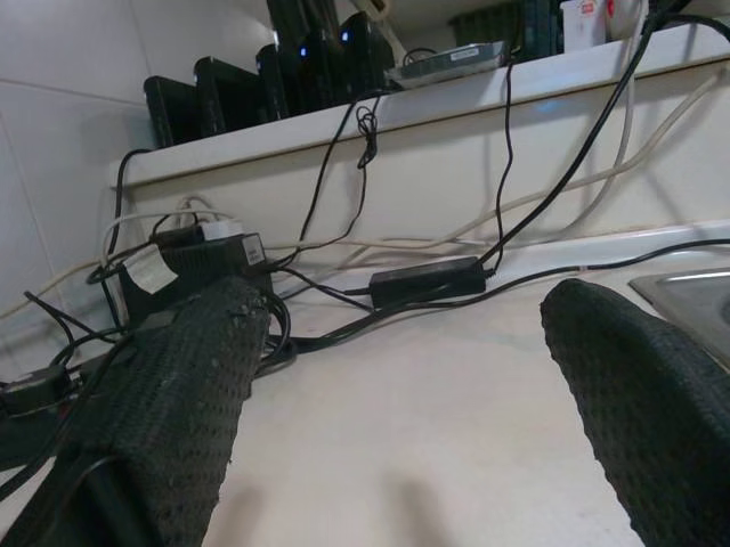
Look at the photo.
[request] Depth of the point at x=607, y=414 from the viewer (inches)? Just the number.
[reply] 3.1
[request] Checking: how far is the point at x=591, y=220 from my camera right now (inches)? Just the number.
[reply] 20.5
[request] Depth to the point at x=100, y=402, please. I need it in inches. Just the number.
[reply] 2.4
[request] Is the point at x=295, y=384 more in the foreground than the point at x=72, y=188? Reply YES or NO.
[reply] YES.
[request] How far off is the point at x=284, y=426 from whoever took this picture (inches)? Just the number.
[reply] 12.4
